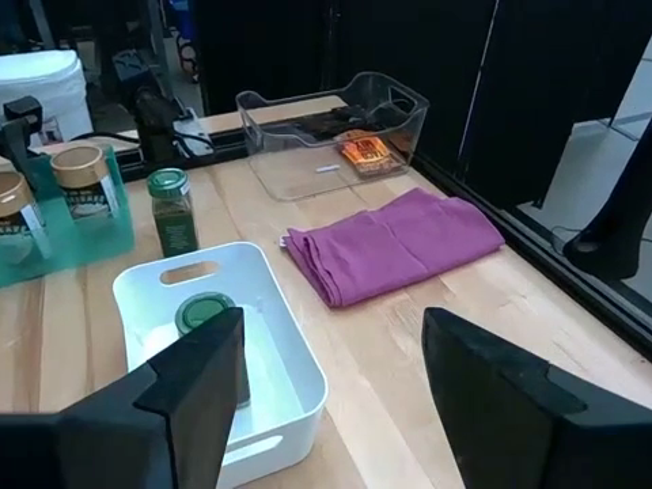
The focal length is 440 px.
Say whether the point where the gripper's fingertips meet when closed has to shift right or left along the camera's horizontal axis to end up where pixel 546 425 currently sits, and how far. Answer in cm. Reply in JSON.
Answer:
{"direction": "right", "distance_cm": 2.9}

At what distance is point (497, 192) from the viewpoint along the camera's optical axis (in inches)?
77.78

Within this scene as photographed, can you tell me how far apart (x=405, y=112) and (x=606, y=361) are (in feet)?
1.404

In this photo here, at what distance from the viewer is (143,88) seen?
0.585 meters

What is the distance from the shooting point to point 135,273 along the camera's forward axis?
38.9 cm

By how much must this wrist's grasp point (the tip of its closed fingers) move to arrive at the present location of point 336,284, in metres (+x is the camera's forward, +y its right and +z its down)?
(0.364, 0.008, 0.023)

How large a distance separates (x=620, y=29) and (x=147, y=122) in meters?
2.630

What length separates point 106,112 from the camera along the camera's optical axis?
91.37 inches

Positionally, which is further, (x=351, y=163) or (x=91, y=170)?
(x=351, y=163)

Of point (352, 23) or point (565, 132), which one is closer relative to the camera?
point (352, 23)

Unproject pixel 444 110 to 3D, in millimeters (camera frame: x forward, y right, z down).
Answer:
(1604, 416, -474)

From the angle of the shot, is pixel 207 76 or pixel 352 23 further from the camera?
pixel 207 76

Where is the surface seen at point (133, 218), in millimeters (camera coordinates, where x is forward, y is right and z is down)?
(583, -263, -36)

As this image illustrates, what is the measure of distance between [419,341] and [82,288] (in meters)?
0.373

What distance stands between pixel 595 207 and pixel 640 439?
2.411m

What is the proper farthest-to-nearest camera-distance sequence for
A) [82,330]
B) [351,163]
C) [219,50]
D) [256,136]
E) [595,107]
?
[595,107] → [219,50] → [351,163] → [256,136] → [82,330]

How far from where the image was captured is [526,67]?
1.611 m

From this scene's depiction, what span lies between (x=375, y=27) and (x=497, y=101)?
577 millimetres

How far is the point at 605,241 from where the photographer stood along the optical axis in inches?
68.50

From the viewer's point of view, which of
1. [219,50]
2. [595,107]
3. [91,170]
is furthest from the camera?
[595,107]

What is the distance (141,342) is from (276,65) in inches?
48.43

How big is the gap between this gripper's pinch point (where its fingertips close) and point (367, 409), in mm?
303

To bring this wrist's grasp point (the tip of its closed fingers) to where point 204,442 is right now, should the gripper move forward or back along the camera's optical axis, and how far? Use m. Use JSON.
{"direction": "back", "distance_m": 0.036}

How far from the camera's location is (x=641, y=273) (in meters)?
1.800

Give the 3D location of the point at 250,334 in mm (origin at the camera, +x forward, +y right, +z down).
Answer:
(435, -76, 90)

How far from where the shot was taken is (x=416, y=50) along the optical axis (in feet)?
4.707

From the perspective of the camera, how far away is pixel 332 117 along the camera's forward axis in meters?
0.809
